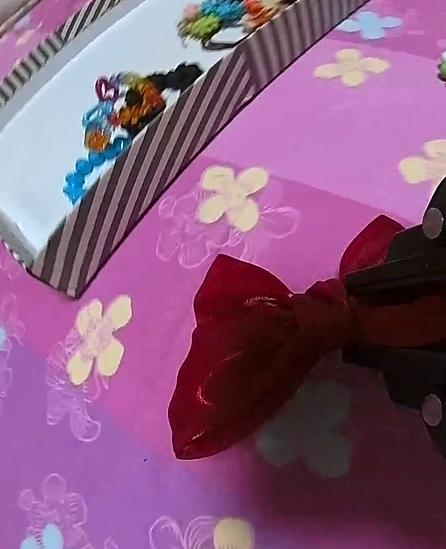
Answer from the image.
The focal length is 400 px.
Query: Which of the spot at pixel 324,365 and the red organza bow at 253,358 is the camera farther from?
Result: The spot at pixel 324,365.
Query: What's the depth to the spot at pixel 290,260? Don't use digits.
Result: One hundred sixty-one millimetres.
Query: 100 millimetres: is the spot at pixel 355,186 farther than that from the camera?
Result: Yes.
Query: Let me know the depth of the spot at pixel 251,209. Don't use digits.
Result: One hundred seventy-eight millimetres.
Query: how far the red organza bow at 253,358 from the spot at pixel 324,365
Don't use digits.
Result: Forty-four millimetres.
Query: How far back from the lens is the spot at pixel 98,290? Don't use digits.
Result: One hundred ninety millimetres.
